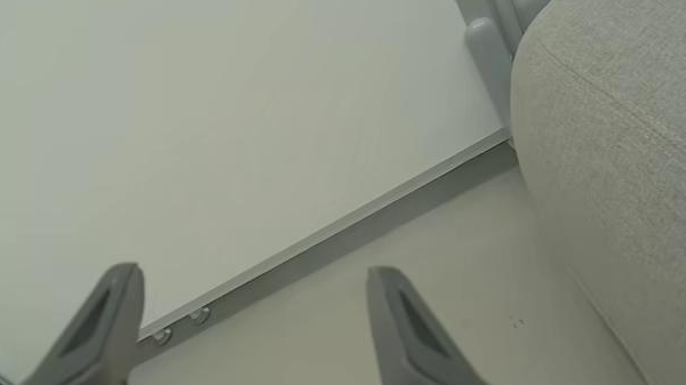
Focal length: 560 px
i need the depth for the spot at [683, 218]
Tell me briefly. Looks like 29.0 centimetres.
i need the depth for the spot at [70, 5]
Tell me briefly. Looks like 62.3 centimetres.
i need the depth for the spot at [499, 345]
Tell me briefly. Looks like 63.9 centimetres.
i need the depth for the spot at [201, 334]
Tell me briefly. Looks like 91.7 centimetres.
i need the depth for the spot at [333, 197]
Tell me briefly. Looks like 81.9 centimetres.
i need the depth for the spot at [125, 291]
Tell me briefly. Looks like 9.7 centimetres.
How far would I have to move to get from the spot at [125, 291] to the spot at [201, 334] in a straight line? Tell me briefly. About 87.3 centimetres.
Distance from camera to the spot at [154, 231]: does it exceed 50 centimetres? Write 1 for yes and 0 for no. 1
